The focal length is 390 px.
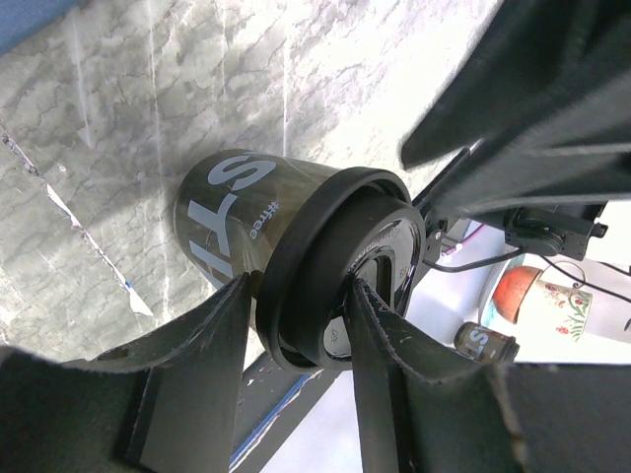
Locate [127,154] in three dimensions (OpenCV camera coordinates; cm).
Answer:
(-8.1, -3.7, 16.6)

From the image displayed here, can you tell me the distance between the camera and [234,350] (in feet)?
0.371

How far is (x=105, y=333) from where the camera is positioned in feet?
0.625

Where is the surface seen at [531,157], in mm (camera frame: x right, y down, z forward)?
(72, -27, 127)

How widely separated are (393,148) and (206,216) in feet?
0.692

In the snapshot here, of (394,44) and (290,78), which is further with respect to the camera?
(394,44)

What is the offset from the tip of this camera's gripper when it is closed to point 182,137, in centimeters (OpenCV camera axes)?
(-5.6, -6.6, 3.2)

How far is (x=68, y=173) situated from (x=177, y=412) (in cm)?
12.4

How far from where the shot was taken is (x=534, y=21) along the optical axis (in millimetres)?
129

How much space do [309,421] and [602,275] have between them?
0.625m

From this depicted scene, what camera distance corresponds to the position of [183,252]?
0.207m

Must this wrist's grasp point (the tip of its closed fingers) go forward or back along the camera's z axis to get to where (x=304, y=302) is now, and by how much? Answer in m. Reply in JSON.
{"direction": "back", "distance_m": 0.024}

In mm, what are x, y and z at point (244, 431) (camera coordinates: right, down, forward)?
(-58, 159, 317)

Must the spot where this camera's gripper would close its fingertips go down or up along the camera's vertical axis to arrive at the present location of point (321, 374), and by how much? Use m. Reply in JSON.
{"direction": "down", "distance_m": 0.114}

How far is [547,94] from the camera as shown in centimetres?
11.9

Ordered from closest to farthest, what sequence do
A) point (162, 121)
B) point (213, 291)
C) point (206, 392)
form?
point (206, 392) → point (162, 121) → point (213, 291)

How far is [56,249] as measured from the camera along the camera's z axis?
0.159 metres

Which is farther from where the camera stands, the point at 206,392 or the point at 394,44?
the point at 394,44

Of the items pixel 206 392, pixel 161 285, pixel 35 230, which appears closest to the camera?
pixel 206 392

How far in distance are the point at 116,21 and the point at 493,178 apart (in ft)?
0.492

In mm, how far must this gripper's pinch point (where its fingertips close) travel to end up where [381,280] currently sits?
33

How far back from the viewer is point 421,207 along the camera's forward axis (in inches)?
16.18

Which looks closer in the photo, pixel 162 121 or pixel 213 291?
pixel 162 121

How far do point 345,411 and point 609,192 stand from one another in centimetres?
40.9

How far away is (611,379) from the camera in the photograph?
32 mm

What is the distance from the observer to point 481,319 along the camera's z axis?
781mm

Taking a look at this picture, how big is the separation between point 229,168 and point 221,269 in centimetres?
4.4
